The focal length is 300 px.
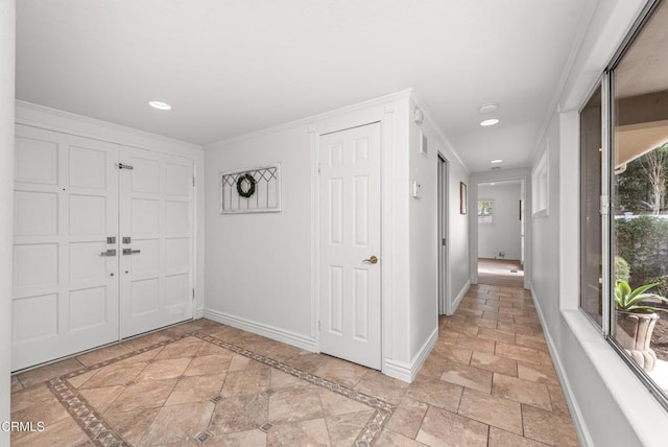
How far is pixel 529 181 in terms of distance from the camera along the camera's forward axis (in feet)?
17.7

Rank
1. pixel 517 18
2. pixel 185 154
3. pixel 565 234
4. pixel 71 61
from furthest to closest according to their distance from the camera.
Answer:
1. pixel 185 154
2. pixel 565 234
3. pixel 71 61
4. pixel 517 18

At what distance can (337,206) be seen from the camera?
2.80 meters

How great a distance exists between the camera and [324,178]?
2.87 metres

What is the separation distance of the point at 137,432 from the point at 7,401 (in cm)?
109

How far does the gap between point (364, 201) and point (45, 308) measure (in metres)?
3.10

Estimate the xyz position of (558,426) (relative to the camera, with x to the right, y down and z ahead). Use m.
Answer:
(1.40, 1.26, 1.85)

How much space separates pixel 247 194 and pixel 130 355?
1.96 meters

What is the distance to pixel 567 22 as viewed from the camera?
1.53 m

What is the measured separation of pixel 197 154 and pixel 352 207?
2472mm

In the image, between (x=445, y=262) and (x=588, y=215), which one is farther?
(x=445, y=262)

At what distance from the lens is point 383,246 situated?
254 cm

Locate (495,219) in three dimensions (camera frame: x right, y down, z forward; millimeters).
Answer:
(5217, -118, 9641)

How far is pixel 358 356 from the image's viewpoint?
2.67m

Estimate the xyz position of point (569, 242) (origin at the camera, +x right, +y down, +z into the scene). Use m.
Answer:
(1.77, 0.15, 2.24)

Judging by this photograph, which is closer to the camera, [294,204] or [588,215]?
[588,215]

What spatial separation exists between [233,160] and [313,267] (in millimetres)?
1758

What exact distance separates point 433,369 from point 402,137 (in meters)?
1.99

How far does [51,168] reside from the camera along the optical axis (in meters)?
2.79

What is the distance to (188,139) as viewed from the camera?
12.1ft

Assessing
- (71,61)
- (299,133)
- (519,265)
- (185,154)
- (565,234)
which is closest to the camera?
(71,61)

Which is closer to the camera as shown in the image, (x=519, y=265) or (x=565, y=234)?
(x=565, y=234)

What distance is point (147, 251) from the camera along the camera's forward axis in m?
3.48
